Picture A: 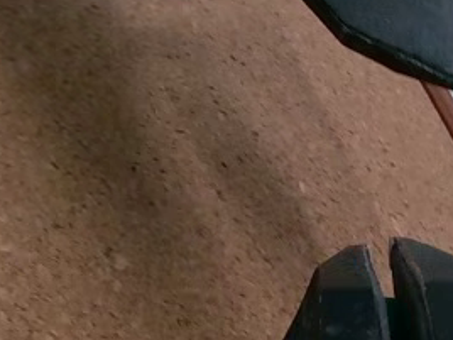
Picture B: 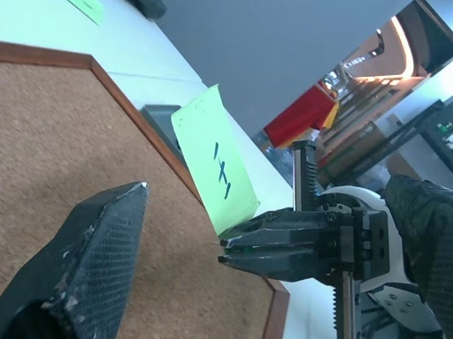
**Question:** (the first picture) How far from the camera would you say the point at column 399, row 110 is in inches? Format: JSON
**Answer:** {"result_in": 11.7}

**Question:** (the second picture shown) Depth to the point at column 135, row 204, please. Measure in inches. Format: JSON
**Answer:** {"result_in": 3.7}

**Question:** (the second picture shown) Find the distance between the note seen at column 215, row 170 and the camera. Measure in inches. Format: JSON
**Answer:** {"result_in": 6.4}

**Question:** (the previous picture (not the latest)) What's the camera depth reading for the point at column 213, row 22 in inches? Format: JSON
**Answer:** {"result_in": 10.3}

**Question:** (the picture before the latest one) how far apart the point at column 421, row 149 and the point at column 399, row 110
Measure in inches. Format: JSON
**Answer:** {"result_in": 0.9}

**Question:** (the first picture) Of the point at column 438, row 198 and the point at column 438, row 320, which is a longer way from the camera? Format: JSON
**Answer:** {"result": "point at column 438, row 198"}

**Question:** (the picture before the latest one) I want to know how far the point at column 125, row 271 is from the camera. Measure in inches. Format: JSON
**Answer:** {"result_in": 6.5}

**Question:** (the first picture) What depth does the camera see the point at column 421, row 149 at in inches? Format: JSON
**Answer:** {"result_in": 11.2}

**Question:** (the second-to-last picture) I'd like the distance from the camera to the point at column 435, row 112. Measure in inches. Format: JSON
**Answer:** {"result_in": 12.4}

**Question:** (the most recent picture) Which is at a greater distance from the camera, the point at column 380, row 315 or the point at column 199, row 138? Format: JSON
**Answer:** {"result": "point at column 380, row 315"}

